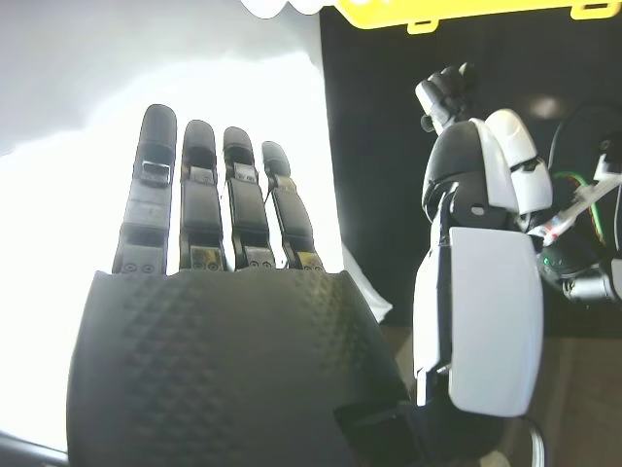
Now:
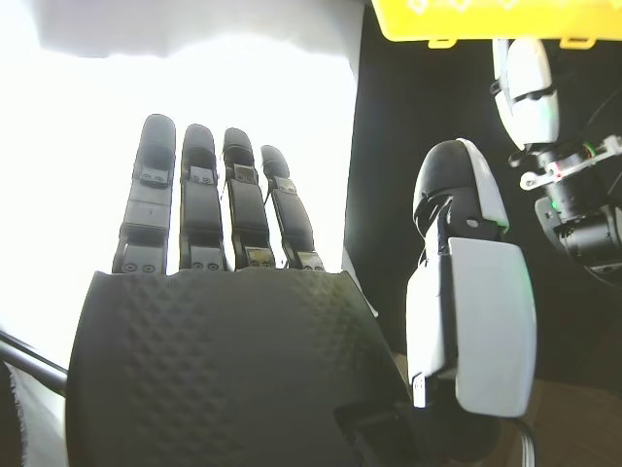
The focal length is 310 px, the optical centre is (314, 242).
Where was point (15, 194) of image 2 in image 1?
out of view
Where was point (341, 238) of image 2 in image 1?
[339, 239]
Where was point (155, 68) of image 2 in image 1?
[74, 144]
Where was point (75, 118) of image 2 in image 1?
[1, 230]
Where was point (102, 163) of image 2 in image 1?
[49, 263]
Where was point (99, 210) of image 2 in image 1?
[63, 308]
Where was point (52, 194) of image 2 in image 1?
[7, 310]
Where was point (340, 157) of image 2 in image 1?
[320, 159]
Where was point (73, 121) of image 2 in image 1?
[0, 234]
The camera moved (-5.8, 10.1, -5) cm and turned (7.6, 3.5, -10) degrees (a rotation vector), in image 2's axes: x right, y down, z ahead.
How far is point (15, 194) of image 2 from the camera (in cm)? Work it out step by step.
Match in image 1: out of view, so can't triangulate
Depth by eye ≈ 29.6 cm
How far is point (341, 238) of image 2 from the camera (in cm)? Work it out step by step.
Match in image 1: (339, 239)
Lens distortion: small
Corrected for the turn = (339, 239) rotated by (-7.6, -3.5, 10) degrees = (317, 283)
Parallax in y = 283 - 238 = 45 px
Pixels from centre = 283 - 242 = 41 px
Depth = (focal length × move down - pixels from centre × move ahead) / parallax = (310 × 10.1 - 41 × (-5)) / 45 = (3131 - (-205)) / 45 = 3336 / 45 = 74.1 cm
